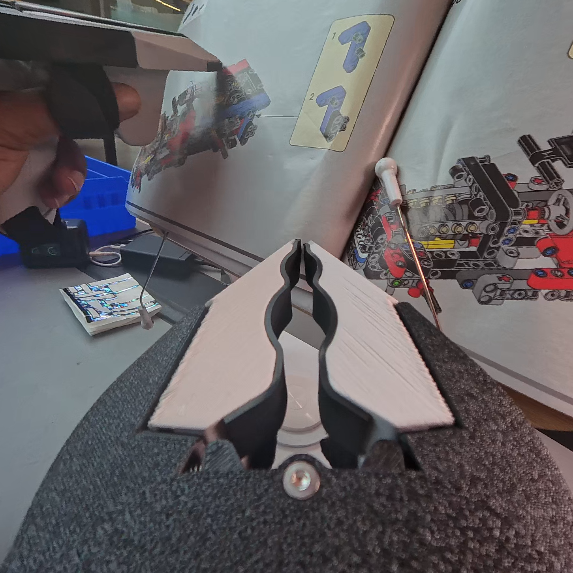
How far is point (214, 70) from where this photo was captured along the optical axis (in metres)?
0.205

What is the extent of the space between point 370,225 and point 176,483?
0.129 m

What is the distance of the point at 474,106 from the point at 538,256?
69 mm

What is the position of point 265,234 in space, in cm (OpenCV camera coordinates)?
(-1.1, -2.8, 16.9)

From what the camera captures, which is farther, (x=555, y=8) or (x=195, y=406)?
(x=555, y=8)

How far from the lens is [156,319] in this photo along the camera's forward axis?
401 millimetres

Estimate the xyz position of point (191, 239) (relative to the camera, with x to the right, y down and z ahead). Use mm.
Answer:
(-59, -30, 203)

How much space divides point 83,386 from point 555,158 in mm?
372

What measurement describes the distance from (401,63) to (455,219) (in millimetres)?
80

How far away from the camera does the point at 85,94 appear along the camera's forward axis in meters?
0.160

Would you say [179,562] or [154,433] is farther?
[154,433]

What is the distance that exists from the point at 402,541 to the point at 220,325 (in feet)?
0.202

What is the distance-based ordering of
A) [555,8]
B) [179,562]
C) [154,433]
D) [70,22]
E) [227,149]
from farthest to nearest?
[227,149] → [70,22] → [555,8] → [154,433] → [179,562]

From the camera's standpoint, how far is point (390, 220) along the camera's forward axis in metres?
0.144

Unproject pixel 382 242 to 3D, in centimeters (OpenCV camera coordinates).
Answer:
(4.5, -2.1, 14.5)

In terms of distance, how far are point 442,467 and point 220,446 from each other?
0.133 feet

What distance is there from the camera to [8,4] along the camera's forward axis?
0.506 feet

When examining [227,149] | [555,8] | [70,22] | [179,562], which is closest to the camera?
[179,562]

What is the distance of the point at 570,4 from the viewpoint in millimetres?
113

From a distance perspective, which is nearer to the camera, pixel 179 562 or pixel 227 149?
pixel 179 562

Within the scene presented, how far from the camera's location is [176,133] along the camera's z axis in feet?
0.737

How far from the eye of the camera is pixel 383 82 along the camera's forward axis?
14.4 centimetres

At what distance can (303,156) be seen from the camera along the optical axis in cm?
16.1
